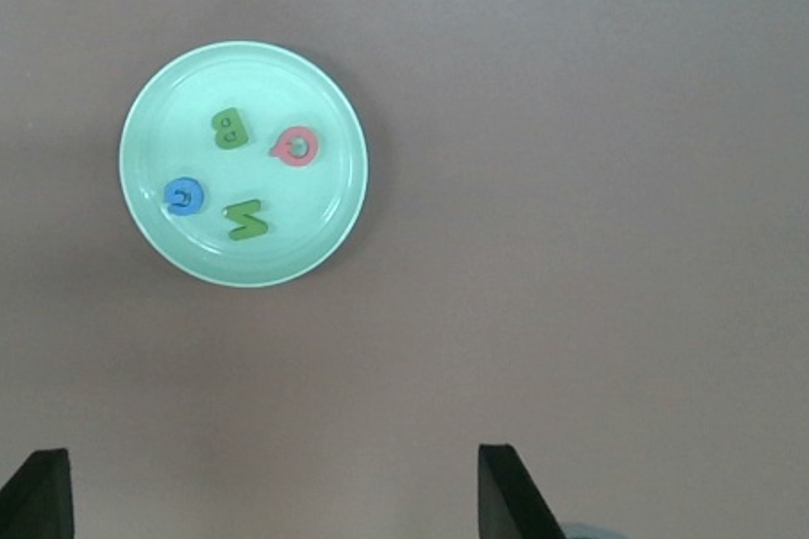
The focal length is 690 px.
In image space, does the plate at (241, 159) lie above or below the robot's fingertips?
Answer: above
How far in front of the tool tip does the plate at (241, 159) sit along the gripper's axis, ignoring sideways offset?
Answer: 41.4 centimeters
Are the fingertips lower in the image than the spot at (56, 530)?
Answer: no
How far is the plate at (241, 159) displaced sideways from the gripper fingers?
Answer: left: 5.0 centimeters
